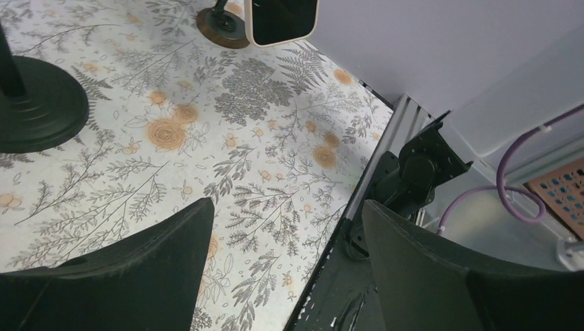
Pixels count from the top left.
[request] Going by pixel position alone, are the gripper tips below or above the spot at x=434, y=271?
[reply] above
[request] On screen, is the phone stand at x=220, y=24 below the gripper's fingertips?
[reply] no
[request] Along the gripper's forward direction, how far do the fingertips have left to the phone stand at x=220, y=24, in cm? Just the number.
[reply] 40.6
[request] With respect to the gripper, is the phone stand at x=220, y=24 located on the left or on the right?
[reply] left
